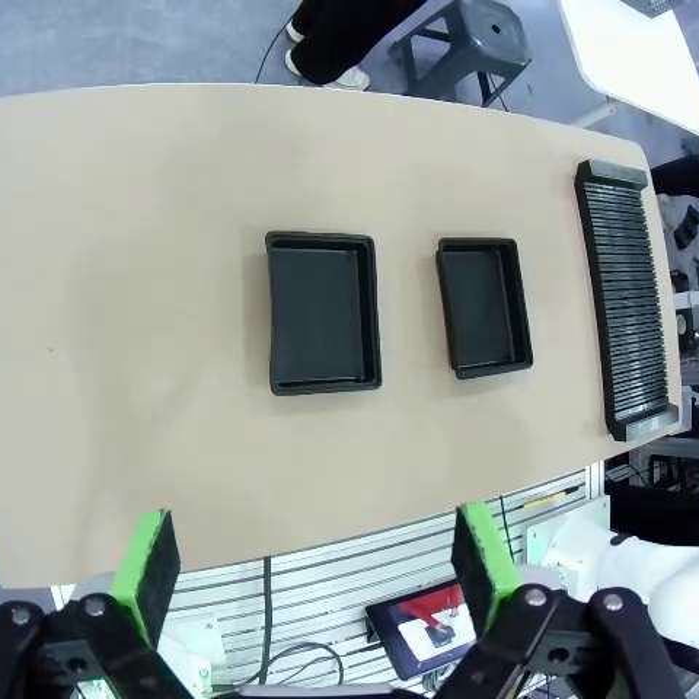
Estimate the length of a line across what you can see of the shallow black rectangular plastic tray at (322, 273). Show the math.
Physical size ≈ 12.7 cm
Opposite edges: (272, 314), (375, 310)
Apparent size = √((375 - 272)² + (314 - 310)²) = 103 px
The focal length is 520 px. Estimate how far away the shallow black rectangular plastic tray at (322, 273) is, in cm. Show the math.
Distance from the camera = focal length · physical size / apparent size = 520 · 12.7 / 103 = 64.1 cm
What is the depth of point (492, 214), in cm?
73.6
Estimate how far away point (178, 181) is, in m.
0.589
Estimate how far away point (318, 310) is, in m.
0.641
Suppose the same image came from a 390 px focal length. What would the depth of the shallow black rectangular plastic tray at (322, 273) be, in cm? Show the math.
Distance from the camera = focal length · physical size / apparent size = 390 · 12.7 / 103 = 48.1 cm
